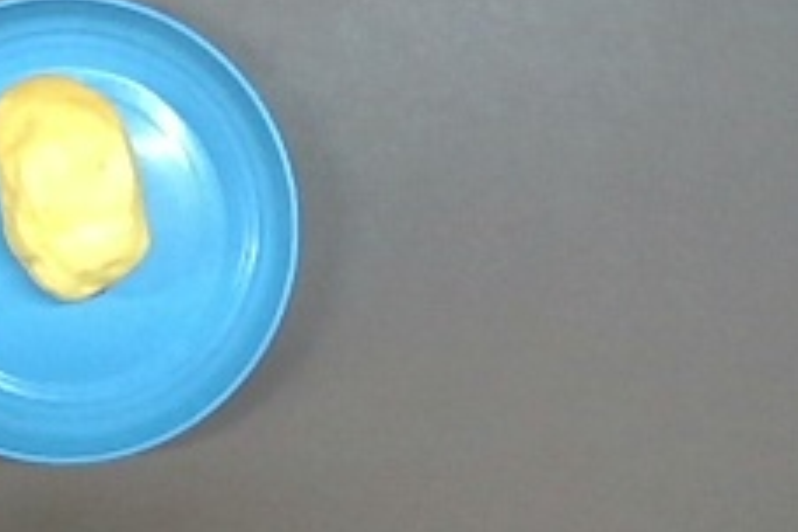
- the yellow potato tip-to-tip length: 3.5 inches.
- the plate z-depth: 22.9 inches.
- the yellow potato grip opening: 2.2 inches.
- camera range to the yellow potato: 21.0 inches.
